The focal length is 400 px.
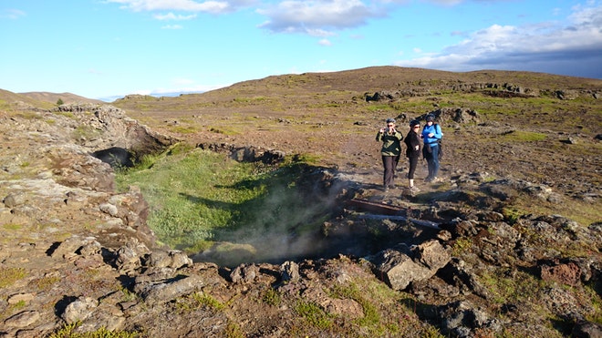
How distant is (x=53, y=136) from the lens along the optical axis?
23.5 m

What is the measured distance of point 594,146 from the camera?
81.4ft

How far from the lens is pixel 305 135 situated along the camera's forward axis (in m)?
35.3

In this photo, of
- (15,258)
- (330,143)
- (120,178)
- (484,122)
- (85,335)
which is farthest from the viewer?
(484,122)

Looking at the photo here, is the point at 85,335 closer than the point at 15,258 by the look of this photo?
Yes

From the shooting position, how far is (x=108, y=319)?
7039mm

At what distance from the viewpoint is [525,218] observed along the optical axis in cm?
1055

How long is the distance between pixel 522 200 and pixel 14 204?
15410 millimetres

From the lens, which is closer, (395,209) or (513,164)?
(395,209)

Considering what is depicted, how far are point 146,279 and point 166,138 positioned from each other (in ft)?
75.0

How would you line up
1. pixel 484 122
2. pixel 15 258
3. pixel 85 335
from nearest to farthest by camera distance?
pixel 85 335 → pixel 15 258 → pixel 484 122

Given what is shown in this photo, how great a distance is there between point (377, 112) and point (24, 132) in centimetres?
4761

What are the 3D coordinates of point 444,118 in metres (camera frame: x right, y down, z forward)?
(15.13, -5.28, 41.94)

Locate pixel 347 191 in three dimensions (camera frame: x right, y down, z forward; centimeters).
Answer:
(183, 91, 1585)

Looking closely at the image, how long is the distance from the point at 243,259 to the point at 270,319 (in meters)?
6.69

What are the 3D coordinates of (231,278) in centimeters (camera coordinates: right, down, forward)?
(-153, 241, 876)

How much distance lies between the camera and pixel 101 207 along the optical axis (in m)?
13.5

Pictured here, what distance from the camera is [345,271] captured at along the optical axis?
29.0 feet

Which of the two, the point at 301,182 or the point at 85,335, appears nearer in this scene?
the point at 85,335

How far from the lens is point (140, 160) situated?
28.0 meters

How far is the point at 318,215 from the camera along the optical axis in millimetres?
15914

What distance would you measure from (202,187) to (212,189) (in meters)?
0.86

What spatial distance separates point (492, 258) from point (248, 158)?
58.9ft
